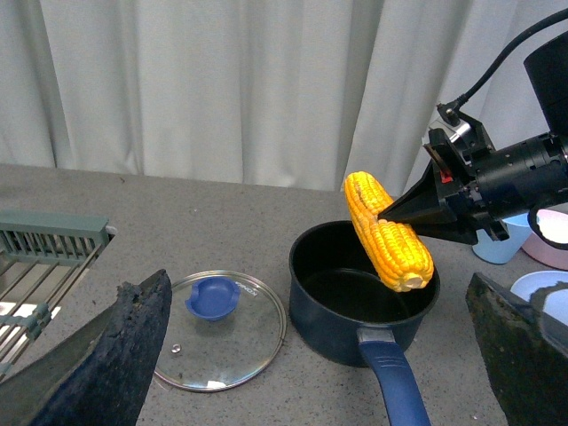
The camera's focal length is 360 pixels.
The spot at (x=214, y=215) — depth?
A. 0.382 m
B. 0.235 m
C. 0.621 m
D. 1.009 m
C.
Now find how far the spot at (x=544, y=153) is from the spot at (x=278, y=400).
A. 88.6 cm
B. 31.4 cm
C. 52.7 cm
B.
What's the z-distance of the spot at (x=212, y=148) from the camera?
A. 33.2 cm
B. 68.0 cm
B.
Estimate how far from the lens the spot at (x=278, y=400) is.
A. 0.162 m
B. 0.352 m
B.
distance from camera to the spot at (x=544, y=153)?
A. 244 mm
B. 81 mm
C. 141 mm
A.
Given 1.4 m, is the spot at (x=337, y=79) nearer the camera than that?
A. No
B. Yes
B.
